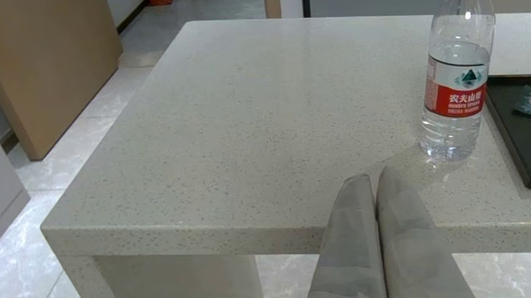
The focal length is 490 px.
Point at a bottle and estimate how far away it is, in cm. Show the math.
Position in the image: (463, 23)
Endpoints: (429, 52), (489, 59)
Size in pixels = √((489 - 429)² + (59 - 52)²) = 60 px
Real size ≈ 5.9 cm
Depth = focal length · real size / size in pixels = 490 · 5.9 / 60 = 48.2 cm
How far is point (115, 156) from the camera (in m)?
0.569
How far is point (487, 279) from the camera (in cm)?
153.6
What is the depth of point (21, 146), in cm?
211.9
